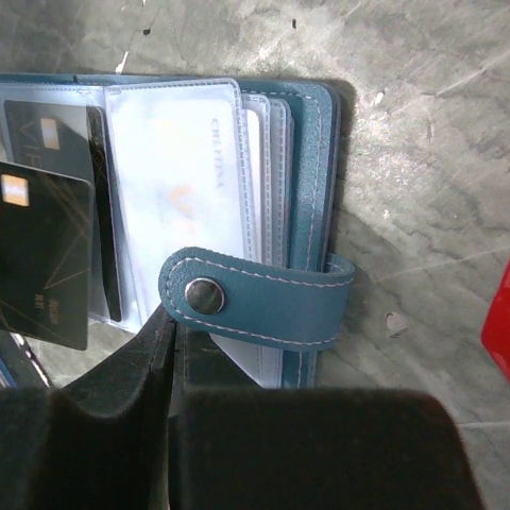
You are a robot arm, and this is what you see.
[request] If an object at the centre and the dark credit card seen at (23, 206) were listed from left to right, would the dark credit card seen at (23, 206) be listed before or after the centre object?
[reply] before
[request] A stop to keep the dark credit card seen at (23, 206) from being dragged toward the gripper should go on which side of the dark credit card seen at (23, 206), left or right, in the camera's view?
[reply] right
